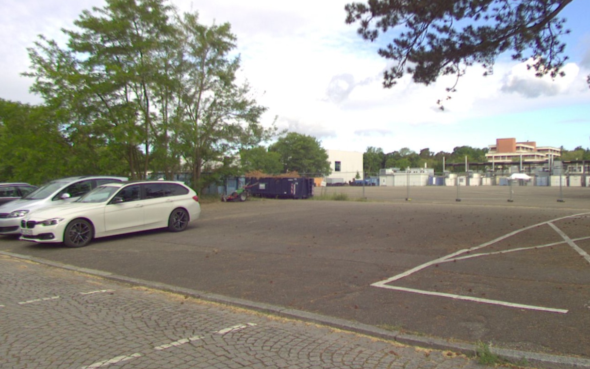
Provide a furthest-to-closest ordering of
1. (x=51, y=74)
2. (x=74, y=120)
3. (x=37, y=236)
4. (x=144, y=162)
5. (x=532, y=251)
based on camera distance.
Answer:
(x=144, y=162) > (x=74, y=120) > (x=51, y=74) > (x=37, y=236) > (x=532, y=251)

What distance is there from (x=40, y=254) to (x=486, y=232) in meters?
10.3

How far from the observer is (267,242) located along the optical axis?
11.3 meters

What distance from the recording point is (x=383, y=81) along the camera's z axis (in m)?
11.4

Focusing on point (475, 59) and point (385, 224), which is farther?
point (385, 224)

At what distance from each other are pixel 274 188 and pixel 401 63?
25.1 m

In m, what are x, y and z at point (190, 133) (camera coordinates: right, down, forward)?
(-4.75, -2.29, 22.41)

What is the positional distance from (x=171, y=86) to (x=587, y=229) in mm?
16218

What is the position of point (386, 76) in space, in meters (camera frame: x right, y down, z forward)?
(2.20, -2.50, 11.43)

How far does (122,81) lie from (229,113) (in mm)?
6580

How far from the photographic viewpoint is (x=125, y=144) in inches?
797

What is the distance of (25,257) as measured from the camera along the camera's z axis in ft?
35.5

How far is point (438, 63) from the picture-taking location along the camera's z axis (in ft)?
40.5

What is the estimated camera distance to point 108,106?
80.2 ft

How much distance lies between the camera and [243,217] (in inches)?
701

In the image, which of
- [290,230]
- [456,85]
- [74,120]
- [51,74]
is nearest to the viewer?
[456,85]

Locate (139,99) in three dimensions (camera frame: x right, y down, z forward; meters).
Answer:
(-6.89, -3.70, 21.85)

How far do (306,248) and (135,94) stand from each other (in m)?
18.7

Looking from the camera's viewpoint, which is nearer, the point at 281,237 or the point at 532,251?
the point at 532,251

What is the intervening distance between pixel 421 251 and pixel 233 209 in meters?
14.0

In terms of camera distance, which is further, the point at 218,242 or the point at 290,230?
the point at 290,230

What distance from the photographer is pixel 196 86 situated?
91.1ft

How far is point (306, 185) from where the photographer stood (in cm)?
3579
